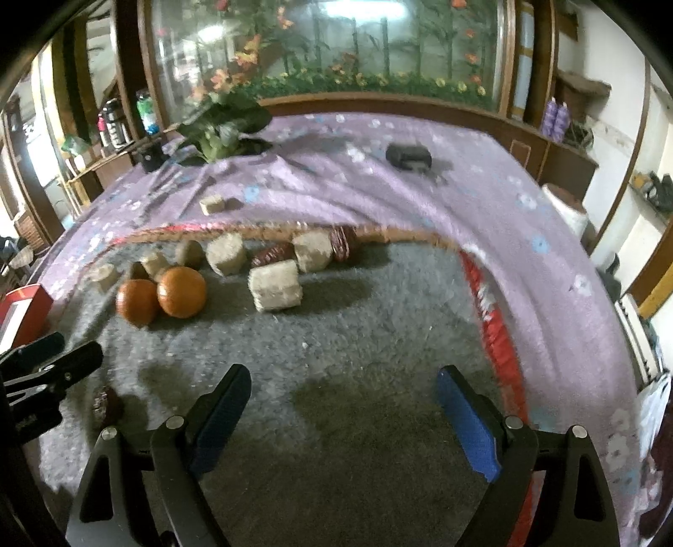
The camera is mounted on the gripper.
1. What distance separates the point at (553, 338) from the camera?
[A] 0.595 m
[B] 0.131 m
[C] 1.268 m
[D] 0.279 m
B
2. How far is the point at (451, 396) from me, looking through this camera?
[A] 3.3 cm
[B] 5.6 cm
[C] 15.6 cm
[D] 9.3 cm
D
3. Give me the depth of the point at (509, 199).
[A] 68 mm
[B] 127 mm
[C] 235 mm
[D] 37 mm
C
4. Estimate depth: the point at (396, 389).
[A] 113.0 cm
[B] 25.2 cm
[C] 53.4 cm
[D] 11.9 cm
D
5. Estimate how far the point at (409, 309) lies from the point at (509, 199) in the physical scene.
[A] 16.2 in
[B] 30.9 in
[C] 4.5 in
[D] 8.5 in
D
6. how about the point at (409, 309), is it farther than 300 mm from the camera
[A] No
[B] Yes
A
